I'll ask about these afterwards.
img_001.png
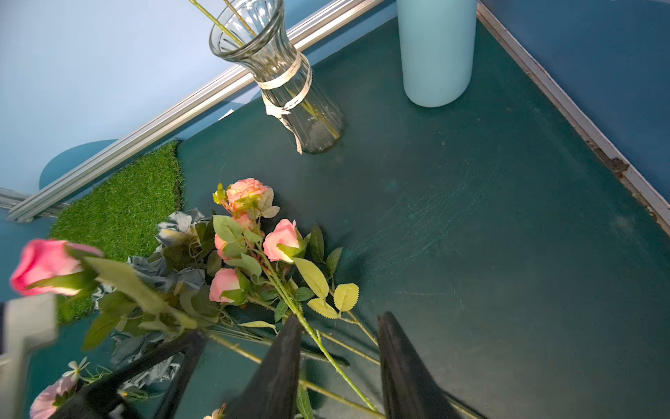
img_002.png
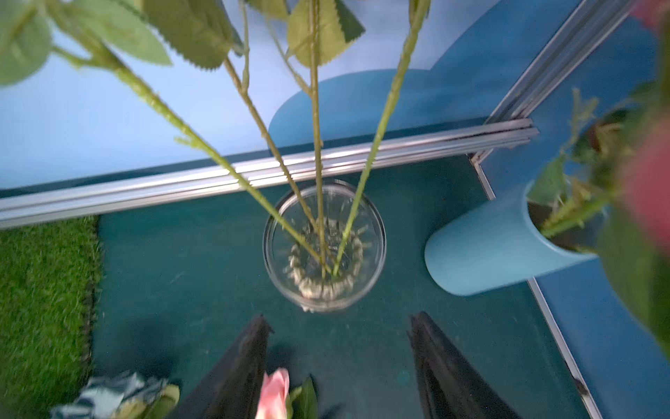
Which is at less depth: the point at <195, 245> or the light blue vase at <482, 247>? The light blue vase at <482, 247>.
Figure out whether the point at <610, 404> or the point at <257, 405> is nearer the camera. The point at <257, 405>.
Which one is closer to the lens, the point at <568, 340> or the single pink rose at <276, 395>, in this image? The single pink rose at <276, 395>.
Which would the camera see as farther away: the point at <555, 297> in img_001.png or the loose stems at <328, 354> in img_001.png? The loose stems at <328, 354> in img_001.png.
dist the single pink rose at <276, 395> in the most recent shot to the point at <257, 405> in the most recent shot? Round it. Roughly 26 centimeters.
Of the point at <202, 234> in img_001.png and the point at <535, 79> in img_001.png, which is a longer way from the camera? The point at <202, 234> in img_001.png.
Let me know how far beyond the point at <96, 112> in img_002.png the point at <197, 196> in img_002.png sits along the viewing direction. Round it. Roughly 8 centimeters.
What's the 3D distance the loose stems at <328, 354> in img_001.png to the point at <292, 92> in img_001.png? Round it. Roughly 33 centimeters.
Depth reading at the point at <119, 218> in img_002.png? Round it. Roughly 42 centimeters.
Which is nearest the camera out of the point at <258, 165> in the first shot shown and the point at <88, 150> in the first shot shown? The point at <258, 165> in the first shot shown.
